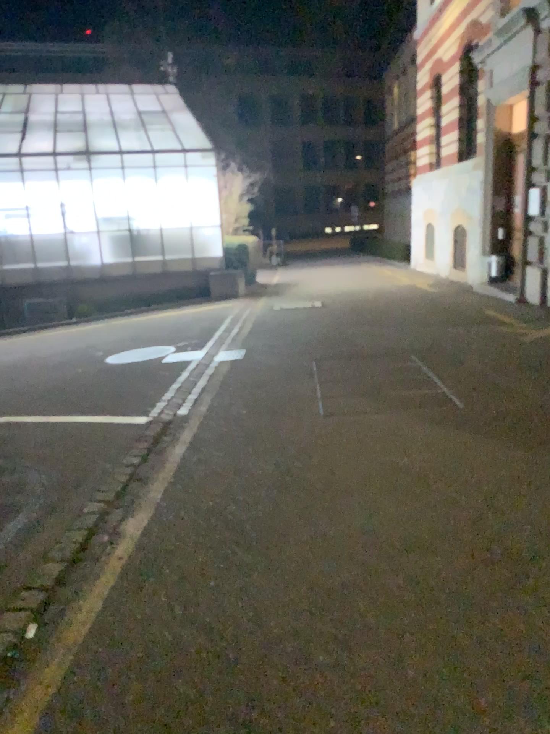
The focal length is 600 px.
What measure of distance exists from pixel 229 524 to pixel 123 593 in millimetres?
717

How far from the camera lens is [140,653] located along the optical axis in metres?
2.26

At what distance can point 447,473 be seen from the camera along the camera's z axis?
3.64 m

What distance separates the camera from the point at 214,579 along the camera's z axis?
270cm

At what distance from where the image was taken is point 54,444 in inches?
182

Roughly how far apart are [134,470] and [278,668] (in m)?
2.25

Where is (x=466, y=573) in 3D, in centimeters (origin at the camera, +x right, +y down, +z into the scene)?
(83, 92, 259)

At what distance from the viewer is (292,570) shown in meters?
2.72

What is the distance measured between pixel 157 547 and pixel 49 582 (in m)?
0.53

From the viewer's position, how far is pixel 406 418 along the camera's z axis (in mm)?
4684

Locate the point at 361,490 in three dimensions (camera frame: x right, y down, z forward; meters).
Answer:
(0.51, 0.76, 3.51)

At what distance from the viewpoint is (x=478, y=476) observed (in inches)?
140

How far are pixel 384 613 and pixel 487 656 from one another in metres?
0.41

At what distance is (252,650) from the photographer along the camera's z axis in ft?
7.28

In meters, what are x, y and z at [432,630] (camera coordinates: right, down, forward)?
(0.59, 1.01, 2.24)

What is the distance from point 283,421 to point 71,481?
1.72 m

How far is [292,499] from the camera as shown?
348cm
